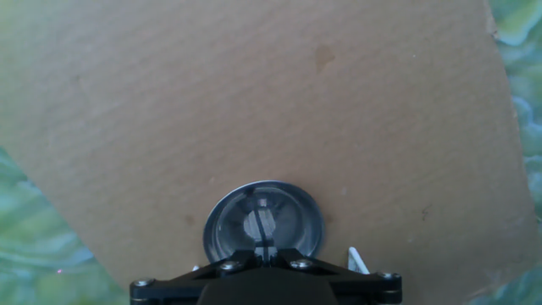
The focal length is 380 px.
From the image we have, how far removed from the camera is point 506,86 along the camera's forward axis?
253mm

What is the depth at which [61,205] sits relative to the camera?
23.3 cm

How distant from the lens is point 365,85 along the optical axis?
0.234 m

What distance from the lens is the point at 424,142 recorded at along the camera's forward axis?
255mm

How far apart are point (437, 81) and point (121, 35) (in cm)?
18.8

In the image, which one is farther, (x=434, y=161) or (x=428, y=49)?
(x=434, y=161)

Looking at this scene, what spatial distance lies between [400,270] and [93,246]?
8.59 inches

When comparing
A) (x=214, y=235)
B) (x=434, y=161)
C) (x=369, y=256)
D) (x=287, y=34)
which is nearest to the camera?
(x=287, y=34)

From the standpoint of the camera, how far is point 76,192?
231mm

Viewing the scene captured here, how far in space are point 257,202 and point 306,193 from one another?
32 mm

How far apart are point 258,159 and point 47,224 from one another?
13.8 cm

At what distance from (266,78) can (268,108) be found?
18 millimetres

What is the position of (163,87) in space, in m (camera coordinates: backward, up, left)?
(-0.216, 0.035, 0.062)

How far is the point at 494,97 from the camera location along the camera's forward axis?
25.3 cm

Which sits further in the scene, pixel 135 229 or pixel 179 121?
pixel 135 229

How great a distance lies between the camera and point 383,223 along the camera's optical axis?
0.273m

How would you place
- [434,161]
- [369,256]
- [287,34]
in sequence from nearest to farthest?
[287,34], [434,161], [369,256]

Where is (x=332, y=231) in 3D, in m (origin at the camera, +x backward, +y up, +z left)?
(-0.269, -0.058, -0.041)

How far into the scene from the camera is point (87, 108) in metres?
0.214

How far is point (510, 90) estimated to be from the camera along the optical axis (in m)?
0.255

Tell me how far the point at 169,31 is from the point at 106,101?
53mm

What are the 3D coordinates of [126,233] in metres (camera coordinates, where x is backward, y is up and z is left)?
(-0.246, -0.054, 0.094)

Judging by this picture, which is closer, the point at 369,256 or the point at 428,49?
the point at 428,49
